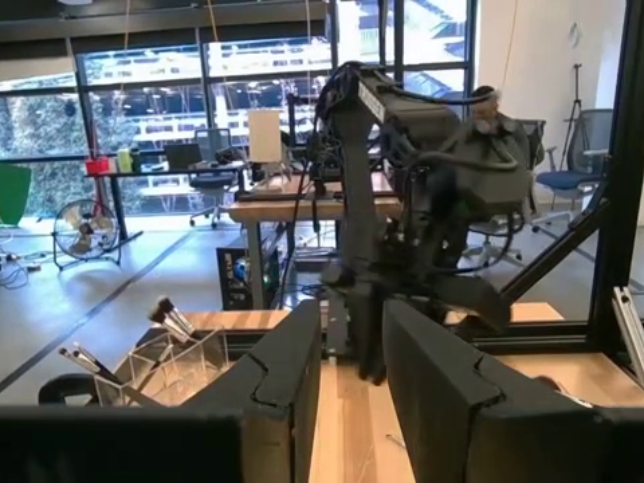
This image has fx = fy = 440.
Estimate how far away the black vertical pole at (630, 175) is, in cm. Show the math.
True size ≈ 4.5 cm
Edge pixels: (608, 173), (643, 177)
Size in the image = √((643 - 608)² + (177 - 173)²) = 35 px
Distance = focal length · true size / size in the image = 440 · 4.5 / 35 = 56.6 cm
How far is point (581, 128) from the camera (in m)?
3.535
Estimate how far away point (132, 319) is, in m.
2.808
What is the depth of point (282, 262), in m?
2.946
